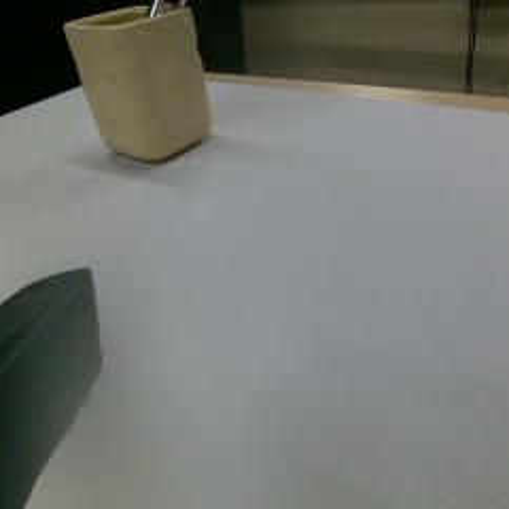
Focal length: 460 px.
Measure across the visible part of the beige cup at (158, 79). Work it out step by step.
Real size ≈ 9.5 cm
Edge pixels: (88, 96), (202, 70)
Size in the image = √((202 - 88)² + (96 - 70)²) = 117 px
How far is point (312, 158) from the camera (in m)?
0.364
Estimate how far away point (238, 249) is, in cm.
27.4
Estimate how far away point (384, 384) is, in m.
0.185
